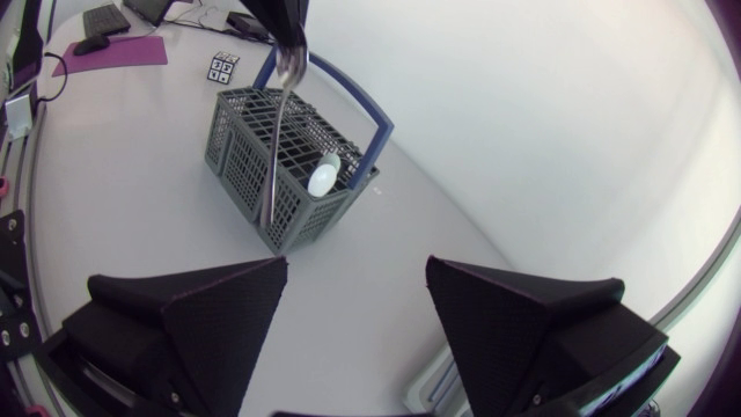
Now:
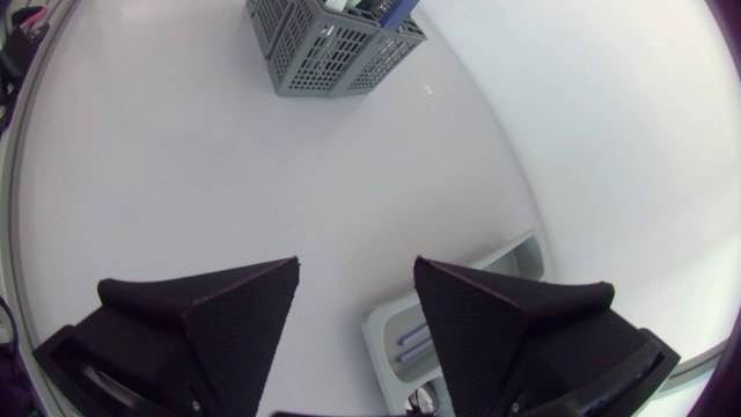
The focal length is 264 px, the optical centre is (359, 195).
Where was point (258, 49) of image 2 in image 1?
[238, 211]
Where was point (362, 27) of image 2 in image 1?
[339, 196]
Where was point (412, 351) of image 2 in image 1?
[444, 398]
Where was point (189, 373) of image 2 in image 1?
on the gripper
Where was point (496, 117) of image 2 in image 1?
[436, 179]
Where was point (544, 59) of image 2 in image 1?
[467, 114]
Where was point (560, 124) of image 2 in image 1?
[495, 166]
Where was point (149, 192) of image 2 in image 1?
hidden
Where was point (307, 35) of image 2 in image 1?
[300, 218]
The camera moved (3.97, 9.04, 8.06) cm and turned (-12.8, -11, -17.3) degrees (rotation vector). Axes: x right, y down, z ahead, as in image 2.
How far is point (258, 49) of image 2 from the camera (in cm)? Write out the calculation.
Match in image 1: (238, 211)
Lens distortion: too large to triangulate
Depth by eye: about 27.9 cm
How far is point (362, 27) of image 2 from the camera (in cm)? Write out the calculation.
Match in image 1: (339, 196)
Lens distortion: too large to triangulate
Depth by eye: about 20.1 cm
